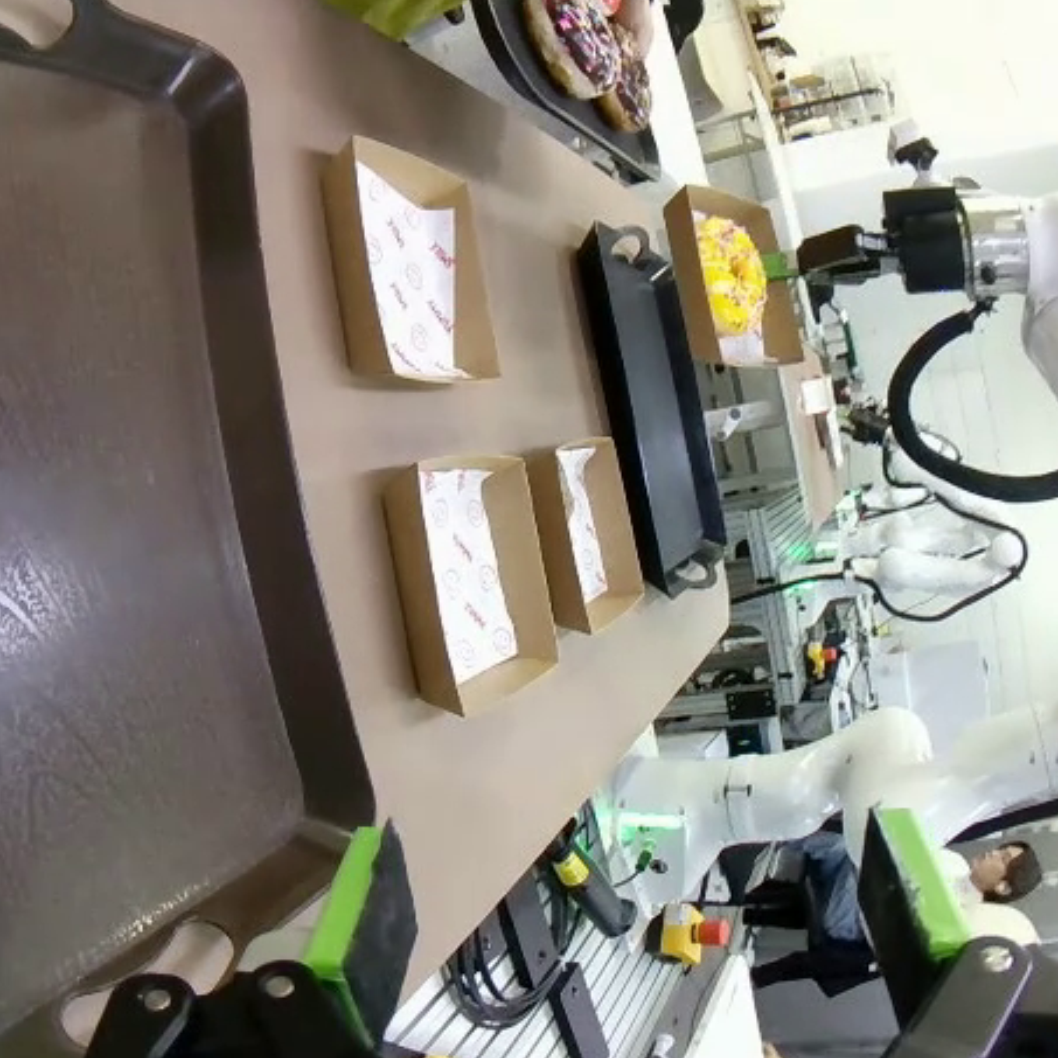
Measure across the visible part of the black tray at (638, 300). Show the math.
Physical size ~ 40.8 cm
Edge pixels: (617, 230), (692, 587)
Apparent size = sqrt((692 - 617)**2 + (587 - 230)**2) = 365 px
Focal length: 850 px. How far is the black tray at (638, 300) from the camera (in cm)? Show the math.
Distance = focal length * physical size / apparent size = 850 * 40.8 / 365 = 95.0 cm
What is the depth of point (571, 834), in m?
0.863
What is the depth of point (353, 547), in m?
0.425
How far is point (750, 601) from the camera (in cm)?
251.9
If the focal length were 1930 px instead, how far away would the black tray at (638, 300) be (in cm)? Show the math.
Distance = focal length * physical size / apparent size = 1930 * 40.8 / 365 = 215.7 cm
